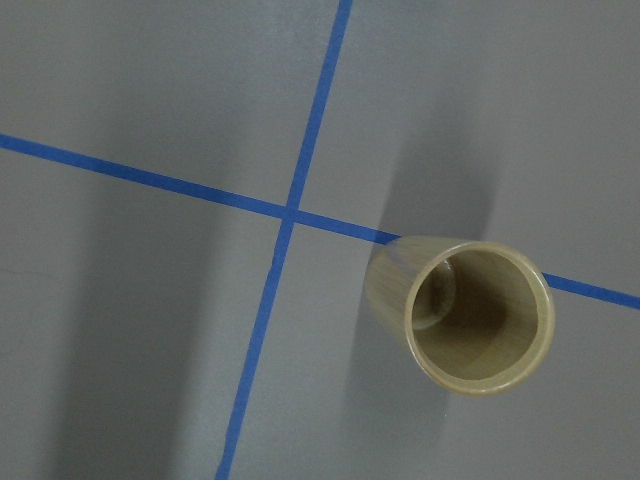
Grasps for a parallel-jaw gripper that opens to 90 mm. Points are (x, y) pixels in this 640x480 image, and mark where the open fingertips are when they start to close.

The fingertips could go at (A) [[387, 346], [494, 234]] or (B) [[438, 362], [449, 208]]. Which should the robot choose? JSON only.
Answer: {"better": "A", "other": "finger_hits_object"}

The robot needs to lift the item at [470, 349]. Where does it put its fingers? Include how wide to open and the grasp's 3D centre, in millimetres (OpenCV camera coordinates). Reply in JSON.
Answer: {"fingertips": [[388, 337], [439, 234]], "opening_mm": 90, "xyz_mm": [73, 37, 364]}

